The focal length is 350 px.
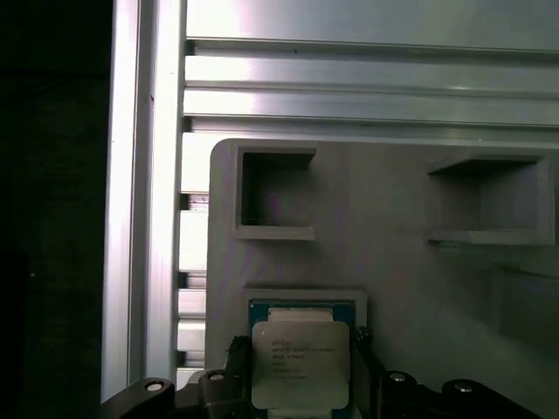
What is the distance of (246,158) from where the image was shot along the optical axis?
14.1cm

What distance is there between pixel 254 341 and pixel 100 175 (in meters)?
1.023

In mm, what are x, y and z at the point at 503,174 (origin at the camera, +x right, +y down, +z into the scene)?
(101, -18, 154)

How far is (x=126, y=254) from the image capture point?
0.175 meters

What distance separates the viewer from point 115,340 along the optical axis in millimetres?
174

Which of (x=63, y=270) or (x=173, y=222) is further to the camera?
(x=63, y=270)

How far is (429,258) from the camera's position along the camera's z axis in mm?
171

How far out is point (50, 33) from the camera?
3.332ft

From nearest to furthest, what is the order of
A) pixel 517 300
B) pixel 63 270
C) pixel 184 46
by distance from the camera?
pixel 517 300
pixel 184 46
pixel 63 270

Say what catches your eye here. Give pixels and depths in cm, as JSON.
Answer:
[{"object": "cpu", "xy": [300, 363], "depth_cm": 14.9}]

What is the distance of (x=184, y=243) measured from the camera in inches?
6.96

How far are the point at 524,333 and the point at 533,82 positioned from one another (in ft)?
0.425

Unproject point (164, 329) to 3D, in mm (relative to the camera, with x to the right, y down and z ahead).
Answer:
(-58, 59, 176)

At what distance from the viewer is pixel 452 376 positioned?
6.73 inches

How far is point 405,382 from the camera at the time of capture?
112 mm

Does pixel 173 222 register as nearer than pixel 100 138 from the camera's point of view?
Yes

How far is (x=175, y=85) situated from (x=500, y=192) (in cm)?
16.6

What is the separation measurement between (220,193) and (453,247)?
11.9 cm
